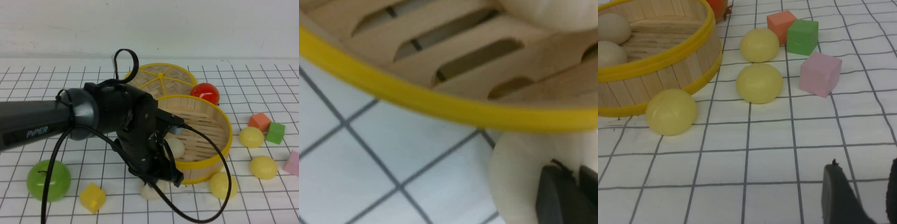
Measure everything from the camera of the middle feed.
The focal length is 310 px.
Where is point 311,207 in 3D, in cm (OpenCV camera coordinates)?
(-6.5, 4.6, 14.7)

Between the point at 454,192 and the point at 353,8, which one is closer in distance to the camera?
the point at 353,8

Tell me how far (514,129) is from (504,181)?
0.053m

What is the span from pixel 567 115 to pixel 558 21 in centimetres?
3.3

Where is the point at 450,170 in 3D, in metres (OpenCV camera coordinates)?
(0.001, 0.028, 0.149)

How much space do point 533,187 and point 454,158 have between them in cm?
4.1

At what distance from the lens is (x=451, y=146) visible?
0.482 ft

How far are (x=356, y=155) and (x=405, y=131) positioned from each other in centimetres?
2.6

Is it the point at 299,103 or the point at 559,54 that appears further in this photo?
the point at 299,103

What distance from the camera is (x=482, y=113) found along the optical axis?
0.078 meters

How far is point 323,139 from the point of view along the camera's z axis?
143 mm

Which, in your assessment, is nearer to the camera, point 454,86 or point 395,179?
point 454,86

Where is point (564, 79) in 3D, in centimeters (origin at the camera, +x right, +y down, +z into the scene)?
(4.1, -1.2, 11.1)

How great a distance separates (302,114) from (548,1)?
0.113 m

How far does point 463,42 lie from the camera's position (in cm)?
11.1

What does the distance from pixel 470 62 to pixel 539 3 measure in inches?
1.48

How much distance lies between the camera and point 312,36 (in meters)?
0.073

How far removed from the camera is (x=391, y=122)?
0.471 feet

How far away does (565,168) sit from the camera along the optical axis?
11.2 centimetres

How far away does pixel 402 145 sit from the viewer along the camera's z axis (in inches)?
5.72

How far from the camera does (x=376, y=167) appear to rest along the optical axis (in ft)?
0.480
